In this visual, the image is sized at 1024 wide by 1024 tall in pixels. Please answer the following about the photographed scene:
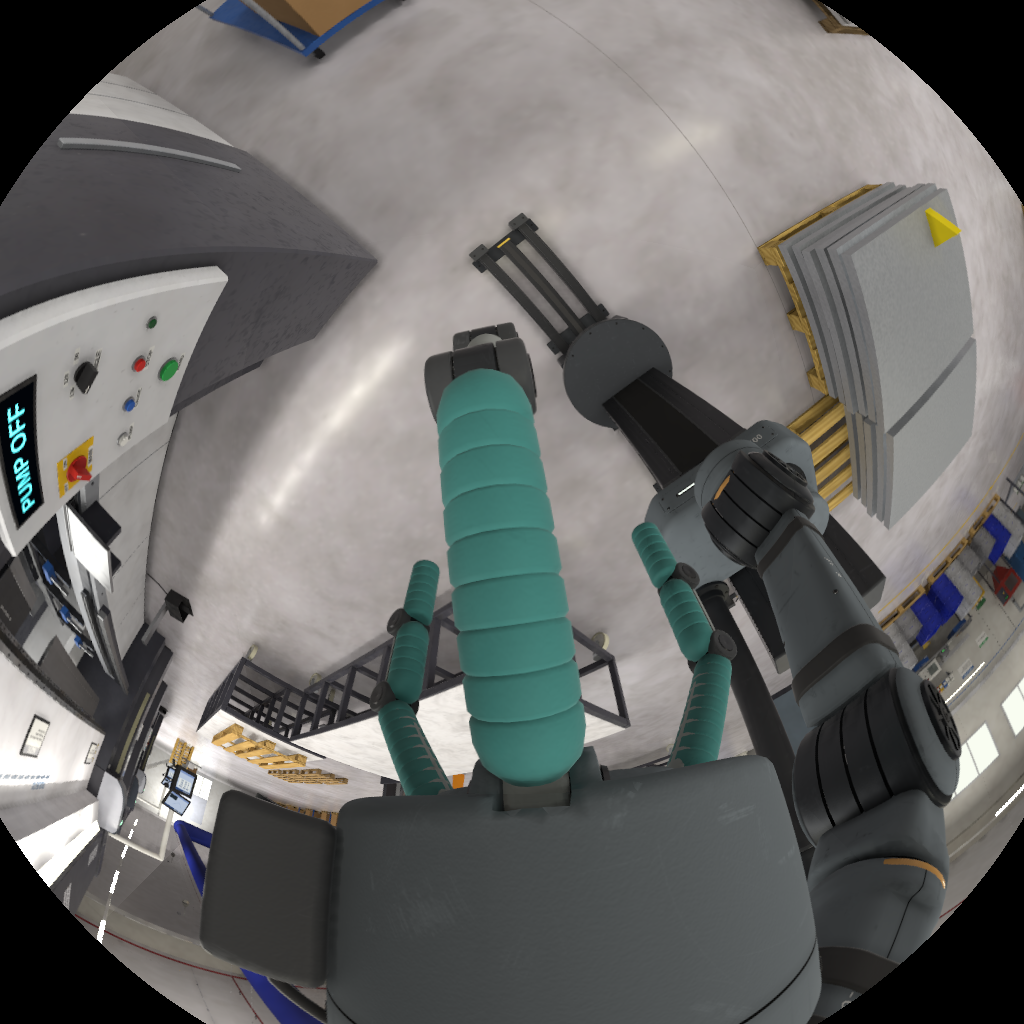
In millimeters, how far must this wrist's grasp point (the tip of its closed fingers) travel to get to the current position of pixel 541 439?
1520

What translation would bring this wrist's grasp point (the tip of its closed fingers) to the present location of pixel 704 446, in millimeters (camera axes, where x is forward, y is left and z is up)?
(610, -466, 153)

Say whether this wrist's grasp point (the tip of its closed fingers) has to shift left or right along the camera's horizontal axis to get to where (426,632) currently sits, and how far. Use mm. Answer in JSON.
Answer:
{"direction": "left", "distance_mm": 47}

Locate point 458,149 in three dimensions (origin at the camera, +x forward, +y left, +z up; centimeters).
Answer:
(87.8, 20.8, 141.1)

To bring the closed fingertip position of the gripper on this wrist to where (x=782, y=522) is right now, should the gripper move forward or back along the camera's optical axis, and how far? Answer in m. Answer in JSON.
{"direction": "forward", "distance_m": 0.091}

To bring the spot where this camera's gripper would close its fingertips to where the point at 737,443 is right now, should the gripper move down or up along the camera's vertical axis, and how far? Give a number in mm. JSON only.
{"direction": "up", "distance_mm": 69}

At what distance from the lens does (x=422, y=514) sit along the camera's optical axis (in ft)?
6.158

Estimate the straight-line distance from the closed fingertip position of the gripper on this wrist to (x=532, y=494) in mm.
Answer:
128

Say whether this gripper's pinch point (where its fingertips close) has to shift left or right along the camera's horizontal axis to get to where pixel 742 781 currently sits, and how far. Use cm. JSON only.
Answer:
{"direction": "right", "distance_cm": 2.8}

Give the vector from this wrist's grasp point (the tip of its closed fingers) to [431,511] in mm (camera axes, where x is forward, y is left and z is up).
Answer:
(1692, 431, -5)

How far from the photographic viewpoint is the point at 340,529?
1.918 m

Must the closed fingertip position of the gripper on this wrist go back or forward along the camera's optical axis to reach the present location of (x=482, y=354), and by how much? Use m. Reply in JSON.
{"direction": "back", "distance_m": 0.120}

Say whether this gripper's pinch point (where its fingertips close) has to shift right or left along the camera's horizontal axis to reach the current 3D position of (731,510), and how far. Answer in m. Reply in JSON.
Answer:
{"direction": "right", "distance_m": 0.210}

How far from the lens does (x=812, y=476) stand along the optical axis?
42.7cm

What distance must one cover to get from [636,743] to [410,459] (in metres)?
5.275

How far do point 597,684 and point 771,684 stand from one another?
3115mm

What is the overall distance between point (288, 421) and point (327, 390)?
292 mm

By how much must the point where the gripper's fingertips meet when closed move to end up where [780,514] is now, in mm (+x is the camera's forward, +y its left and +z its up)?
(97, -246, -10)

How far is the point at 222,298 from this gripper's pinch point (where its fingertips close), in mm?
800

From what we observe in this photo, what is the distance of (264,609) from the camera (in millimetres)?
2364
